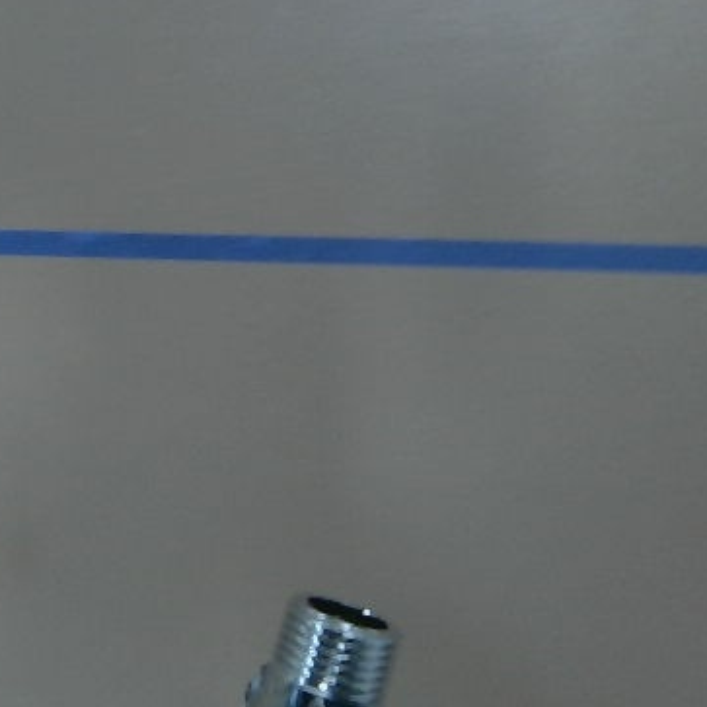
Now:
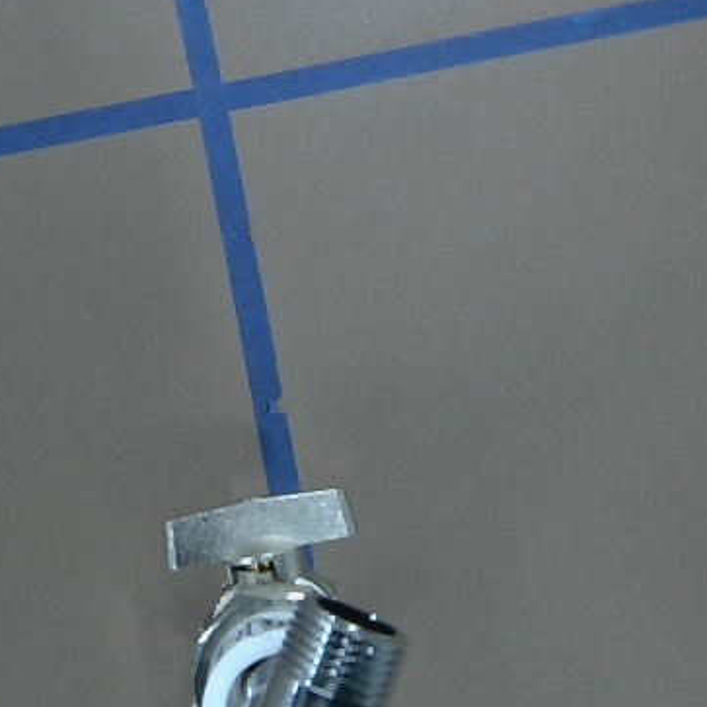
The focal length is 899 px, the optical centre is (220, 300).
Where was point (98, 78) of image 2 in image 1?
out of view
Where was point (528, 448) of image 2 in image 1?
out of view
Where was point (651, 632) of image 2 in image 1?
out of view
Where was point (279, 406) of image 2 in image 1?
out of view
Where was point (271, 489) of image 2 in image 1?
out of view
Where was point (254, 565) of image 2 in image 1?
out of view
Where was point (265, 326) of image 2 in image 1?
out of view
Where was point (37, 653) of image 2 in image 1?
out of view
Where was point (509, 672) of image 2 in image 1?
out of view
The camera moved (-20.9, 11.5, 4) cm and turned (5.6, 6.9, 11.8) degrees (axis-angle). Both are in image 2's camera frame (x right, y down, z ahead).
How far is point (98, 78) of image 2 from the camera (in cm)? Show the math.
Same point in image 1: out of view, so can't triangulate
Depth ≈ 29.6 cm
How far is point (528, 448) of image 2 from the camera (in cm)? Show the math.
Same point in image 1: out of view, so can't triangulate
Depth ≈ 27.8 cm
